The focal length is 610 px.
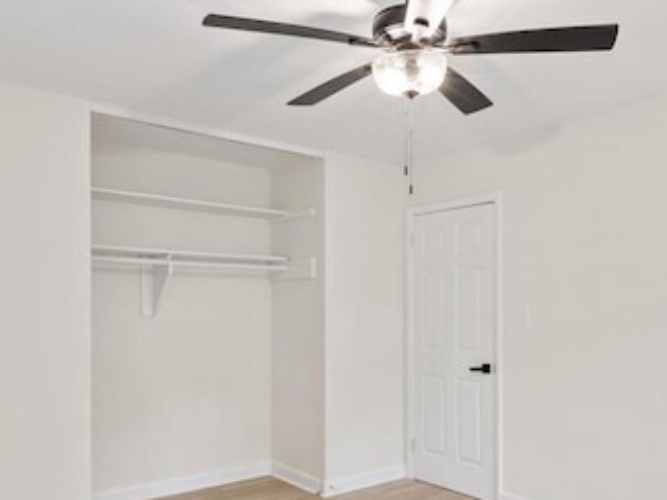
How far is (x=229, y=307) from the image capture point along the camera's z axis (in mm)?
4730

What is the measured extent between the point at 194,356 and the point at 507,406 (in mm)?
2262

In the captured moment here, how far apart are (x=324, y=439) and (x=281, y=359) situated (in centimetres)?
79

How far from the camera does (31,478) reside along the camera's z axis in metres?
3.21

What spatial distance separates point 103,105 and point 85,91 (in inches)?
7.4

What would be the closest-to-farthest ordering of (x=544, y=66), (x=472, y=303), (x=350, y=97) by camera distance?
(x=544, y=66) → (x=350, y=97) → (x=472, y=303)

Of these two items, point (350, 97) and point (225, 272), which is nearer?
point (350, 97)

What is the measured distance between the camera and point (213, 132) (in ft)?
13.0

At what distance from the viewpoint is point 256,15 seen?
249 cm

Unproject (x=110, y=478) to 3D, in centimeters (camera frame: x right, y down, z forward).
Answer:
(-146, 153, 414)

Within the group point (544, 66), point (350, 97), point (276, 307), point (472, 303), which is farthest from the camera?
point (276, 307)

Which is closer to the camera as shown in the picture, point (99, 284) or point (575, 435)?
point (575, 435)

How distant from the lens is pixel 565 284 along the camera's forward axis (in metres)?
3.53

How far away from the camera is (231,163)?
16.0 ft

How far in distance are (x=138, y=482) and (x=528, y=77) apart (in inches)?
140

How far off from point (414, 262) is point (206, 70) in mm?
2177

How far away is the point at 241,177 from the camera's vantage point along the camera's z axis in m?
4.92

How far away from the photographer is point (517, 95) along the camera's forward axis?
10.5 feet

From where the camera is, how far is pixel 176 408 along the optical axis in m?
4.44

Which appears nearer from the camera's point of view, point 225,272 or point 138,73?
point 138,73

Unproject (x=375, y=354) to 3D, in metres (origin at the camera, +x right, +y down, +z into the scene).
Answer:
(0.33, 0.79, 4.51)

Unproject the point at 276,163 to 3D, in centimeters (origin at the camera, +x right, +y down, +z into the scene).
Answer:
(-41, -64, 481)

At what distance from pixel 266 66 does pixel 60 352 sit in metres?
1.81
